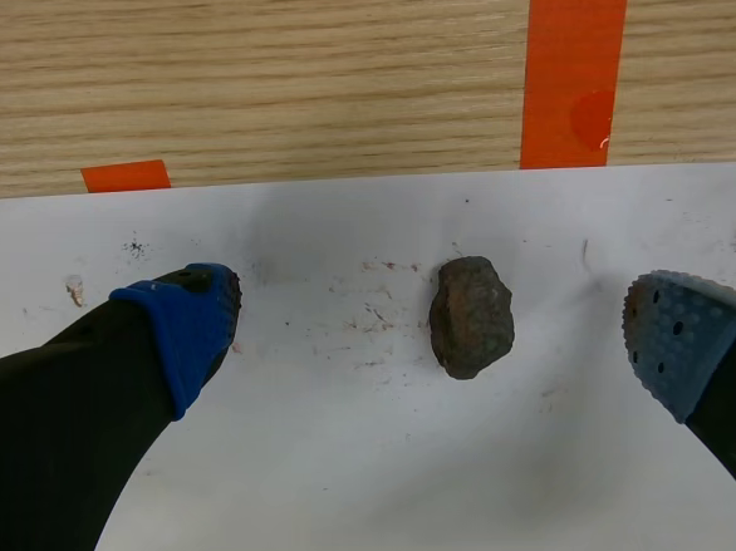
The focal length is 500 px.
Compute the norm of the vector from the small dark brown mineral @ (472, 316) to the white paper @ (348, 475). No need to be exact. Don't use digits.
seven centimetres

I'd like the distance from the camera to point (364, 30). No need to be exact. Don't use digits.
eleven centimetres

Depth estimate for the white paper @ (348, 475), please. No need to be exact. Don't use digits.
sixteen centimetres

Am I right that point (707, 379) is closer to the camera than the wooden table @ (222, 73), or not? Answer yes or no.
yes

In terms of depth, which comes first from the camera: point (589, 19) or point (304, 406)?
point (589, 19)

